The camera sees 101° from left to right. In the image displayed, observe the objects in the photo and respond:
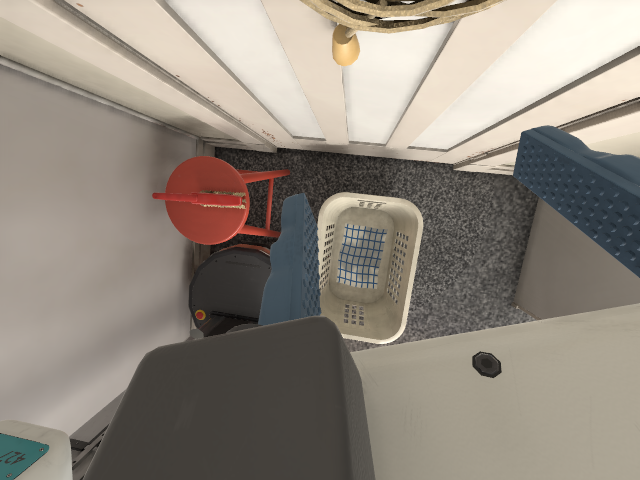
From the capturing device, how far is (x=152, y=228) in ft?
3.232

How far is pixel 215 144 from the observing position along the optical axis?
4.032 feet

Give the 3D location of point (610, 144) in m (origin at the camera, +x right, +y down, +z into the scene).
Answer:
(0.706, -0.232, 0.644)

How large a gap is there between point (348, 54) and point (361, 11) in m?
0.063

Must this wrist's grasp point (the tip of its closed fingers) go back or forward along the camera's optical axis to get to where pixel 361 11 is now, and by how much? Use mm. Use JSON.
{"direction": "forward", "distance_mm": 101}

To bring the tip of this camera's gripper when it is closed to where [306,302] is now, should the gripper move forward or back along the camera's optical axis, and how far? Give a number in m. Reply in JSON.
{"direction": "back", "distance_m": 0.053}

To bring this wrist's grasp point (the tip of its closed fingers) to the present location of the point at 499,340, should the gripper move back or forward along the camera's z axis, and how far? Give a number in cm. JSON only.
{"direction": "back", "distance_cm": 8.9}

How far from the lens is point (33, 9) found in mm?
319

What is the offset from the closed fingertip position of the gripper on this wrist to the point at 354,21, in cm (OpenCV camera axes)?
(3.6, -18.9, 11.3)

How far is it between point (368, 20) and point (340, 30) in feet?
0.146

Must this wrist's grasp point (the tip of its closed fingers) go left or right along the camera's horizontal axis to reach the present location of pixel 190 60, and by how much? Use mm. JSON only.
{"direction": "left", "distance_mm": 217}

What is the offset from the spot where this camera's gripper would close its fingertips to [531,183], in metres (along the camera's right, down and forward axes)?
(0.095, -0.008, -0.022)

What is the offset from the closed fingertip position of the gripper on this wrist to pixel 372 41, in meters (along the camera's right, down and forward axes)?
(0.075, -0.253, 0.224)

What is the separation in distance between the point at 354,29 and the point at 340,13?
0.114 feet

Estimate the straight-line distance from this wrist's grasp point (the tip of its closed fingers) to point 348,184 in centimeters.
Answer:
114.5

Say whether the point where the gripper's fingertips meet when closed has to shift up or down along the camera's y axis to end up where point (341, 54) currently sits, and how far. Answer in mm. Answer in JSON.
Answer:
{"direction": "up", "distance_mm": 194}

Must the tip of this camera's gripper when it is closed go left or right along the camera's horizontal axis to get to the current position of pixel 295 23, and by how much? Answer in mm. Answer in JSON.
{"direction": "left", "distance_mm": 26}

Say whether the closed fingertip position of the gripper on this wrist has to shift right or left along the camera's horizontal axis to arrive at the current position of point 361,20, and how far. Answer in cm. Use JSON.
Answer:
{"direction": "right", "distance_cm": 4.3}

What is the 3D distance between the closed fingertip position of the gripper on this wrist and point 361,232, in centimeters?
114.9

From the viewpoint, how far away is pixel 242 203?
859mm
